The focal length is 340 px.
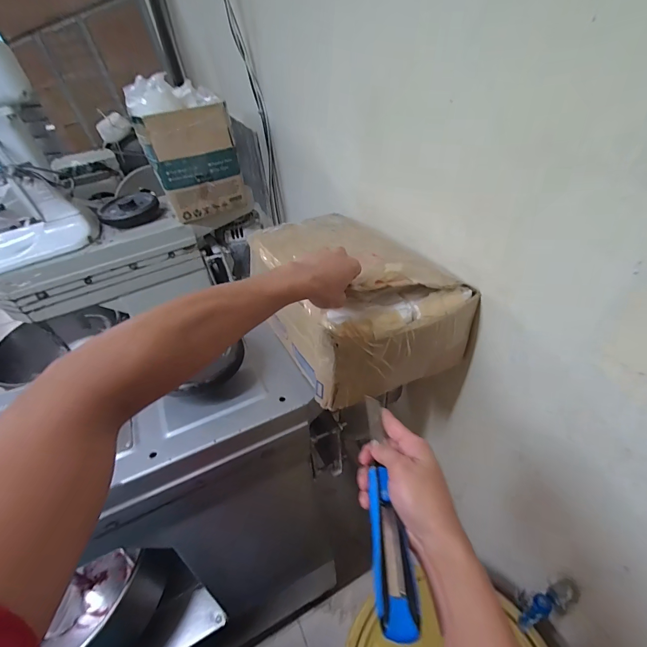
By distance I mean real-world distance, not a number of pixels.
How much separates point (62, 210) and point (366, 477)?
1.22 metres

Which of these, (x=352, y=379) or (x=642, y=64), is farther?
(x=352, y=379)

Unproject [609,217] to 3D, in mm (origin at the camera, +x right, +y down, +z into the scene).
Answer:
(320, -119, 386)

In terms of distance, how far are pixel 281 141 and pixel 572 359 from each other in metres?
1.10

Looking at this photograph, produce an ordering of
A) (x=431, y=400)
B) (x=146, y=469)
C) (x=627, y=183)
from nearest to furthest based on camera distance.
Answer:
(x=627, y=183) < (x=146, y=469) < (x=431, y=400)

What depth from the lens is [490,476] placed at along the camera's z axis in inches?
30.59

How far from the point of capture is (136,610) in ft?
2.72

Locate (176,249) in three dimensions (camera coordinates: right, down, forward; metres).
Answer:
(-0.505, -0.252, 1.181)

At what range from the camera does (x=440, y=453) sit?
37.49 inches

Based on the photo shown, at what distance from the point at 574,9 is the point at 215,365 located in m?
0.63

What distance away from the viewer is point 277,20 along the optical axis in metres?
0.96

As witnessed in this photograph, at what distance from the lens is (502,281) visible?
21.67 inches

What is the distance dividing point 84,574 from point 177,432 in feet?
2.25

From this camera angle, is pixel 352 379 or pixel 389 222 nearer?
pixel 352 379

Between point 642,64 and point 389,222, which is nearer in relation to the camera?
point 642,64

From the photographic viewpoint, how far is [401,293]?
564 millimetres

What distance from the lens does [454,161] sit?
574mm

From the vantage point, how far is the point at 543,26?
14.84 inches

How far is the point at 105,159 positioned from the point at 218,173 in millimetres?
1223

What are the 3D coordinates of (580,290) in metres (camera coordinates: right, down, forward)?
(0.332, -0.043, 0.446)

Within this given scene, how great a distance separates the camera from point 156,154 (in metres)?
1.00

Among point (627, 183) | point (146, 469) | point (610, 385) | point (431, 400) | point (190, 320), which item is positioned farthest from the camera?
point (431, 400)

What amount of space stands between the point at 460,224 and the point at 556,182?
7.16 inches
